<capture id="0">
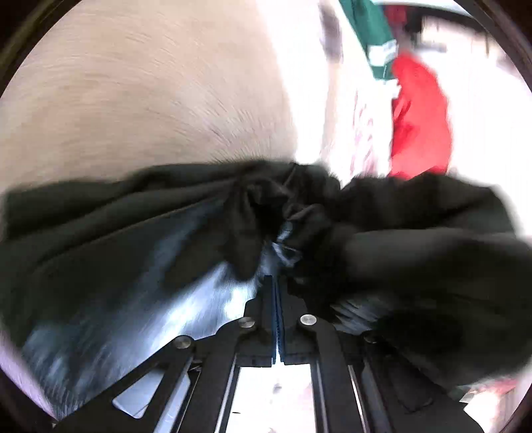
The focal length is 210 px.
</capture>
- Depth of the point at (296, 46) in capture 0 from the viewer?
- 145 millimeters
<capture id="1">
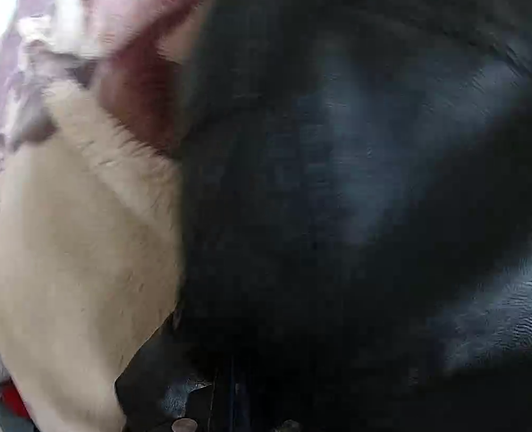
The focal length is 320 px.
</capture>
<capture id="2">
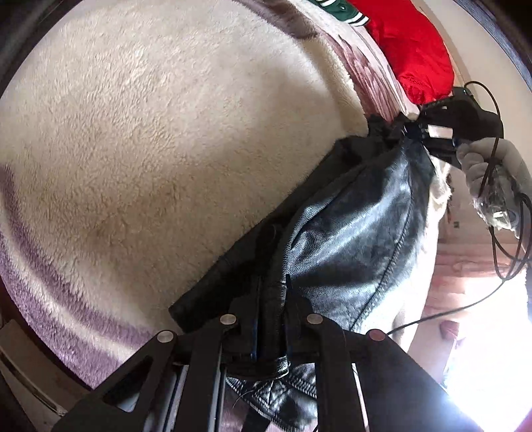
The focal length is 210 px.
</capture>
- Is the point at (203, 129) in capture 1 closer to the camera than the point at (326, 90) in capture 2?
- yes
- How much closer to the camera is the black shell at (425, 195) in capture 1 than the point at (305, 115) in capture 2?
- 86 millimeters
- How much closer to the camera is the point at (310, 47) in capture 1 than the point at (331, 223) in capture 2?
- 33 millimeters
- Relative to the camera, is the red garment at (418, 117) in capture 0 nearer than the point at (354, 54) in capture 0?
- no
